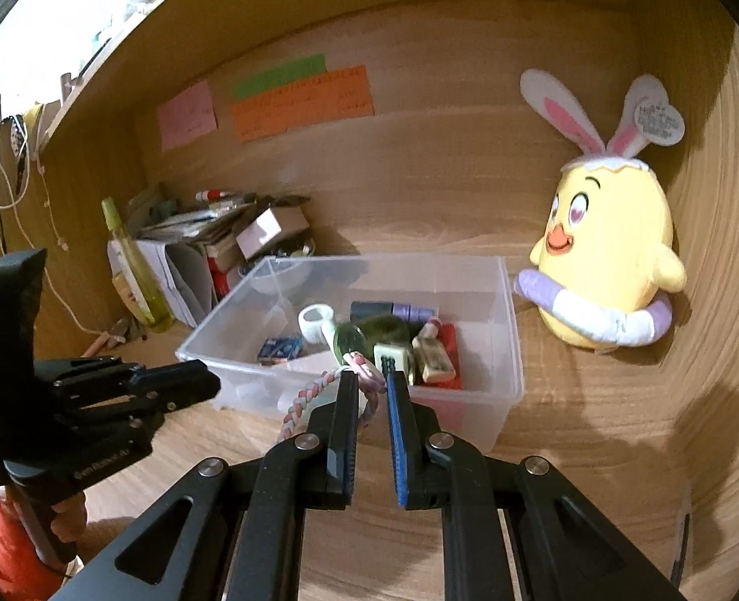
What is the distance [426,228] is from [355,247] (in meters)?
0.103

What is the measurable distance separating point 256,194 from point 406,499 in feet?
1.470

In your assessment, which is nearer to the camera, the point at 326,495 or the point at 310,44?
the point at 326,495

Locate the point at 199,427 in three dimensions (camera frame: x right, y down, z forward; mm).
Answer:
(-164, 122, 247)

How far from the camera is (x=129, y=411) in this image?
0.370 ft

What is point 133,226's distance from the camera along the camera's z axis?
378mm

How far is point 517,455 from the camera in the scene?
0.608ft

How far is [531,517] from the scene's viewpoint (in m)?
0.048

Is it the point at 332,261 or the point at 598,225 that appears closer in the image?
the point at 598,225

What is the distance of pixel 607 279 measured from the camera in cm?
18.1

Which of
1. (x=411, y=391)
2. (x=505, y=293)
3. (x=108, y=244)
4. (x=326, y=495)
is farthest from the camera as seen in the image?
(x=108, y=244)

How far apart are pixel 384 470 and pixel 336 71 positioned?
403 mm

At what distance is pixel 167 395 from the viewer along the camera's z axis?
0.143 metres

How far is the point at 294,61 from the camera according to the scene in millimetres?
290

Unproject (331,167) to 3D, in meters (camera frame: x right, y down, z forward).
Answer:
(-0.048, -0.169, 0.367)

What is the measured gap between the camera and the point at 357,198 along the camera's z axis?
38.2 centimetres

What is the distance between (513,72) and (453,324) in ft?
0.932

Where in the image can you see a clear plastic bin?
(504,374)
